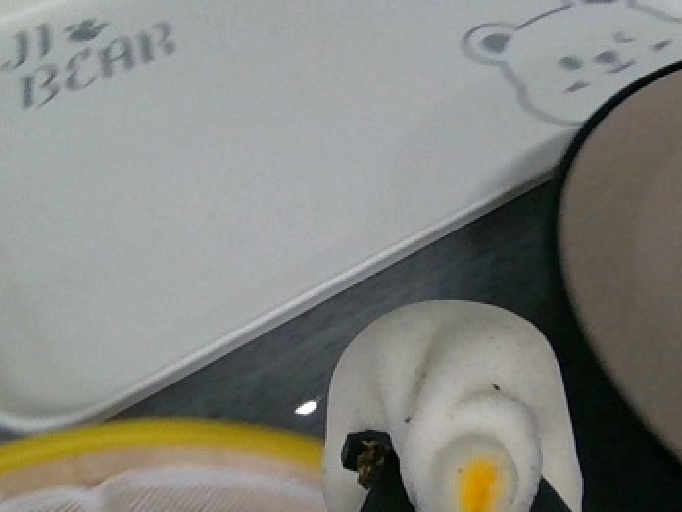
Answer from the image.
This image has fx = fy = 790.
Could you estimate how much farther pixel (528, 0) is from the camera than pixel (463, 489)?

34 centimeters

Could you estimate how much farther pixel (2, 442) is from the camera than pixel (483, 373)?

17 centimeters

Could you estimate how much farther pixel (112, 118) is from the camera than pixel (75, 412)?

11 centimeters

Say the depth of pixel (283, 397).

25 centimeters

